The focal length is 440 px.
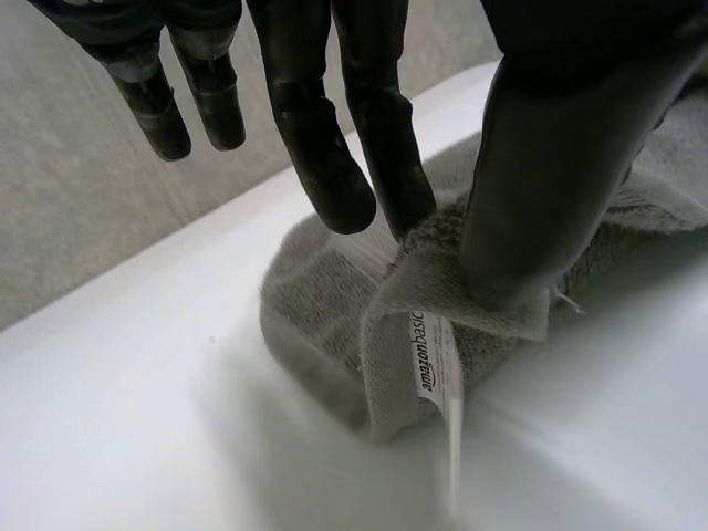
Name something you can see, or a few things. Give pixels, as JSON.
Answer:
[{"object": "narrow white label", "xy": [434, 354]}]

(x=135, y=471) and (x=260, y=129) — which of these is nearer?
(x=135, y=471)

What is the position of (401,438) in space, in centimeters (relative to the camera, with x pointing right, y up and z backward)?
(1.9, -7.0, -17.9)

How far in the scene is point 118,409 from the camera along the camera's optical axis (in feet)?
0.915

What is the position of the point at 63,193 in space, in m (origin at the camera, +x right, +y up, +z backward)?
(-0.379, 0.099, -0.559)

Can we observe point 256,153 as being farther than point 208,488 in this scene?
Yes

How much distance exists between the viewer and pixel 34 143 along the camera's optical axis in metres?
0.533

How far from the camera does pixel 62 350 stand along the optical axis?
411mm

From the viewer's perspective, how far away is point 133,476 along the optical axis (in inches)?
8.68

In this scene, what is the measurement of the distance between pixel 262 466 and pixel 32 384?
0.955 ft

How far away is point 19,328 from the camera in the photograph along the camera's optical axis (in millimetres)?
532

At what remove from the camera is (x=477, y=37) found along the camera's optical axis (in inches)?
36.06

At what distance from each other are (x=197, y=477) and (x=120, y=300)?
33.0cm

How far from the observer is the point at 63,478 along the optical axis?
0.790ft

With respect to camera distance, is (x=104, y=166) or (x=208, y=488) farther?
(x=104, y=166)

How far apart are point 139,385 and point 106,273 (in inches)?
14.23

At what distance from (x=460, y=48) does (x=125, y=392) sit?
2.933ft

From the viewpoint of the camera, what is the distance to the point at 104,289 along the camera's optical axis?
0.533 metres
